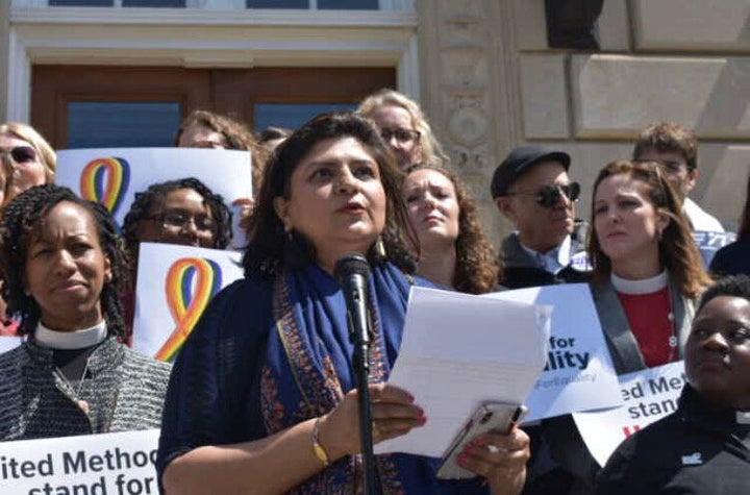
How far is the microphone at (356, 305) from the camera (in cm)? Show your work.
Opposite edges: (348, 255), (370, 343)
Physical size across the view ≈ 18.7 cm
Apparent size = √((370 - 348)² + (343 - 255)²) = 91 px
Focal length ≈ 1510 px
Distance from the camera = focal length · physical size / apparent size = 1510 · 18.7 / 91 = 310.3 cm
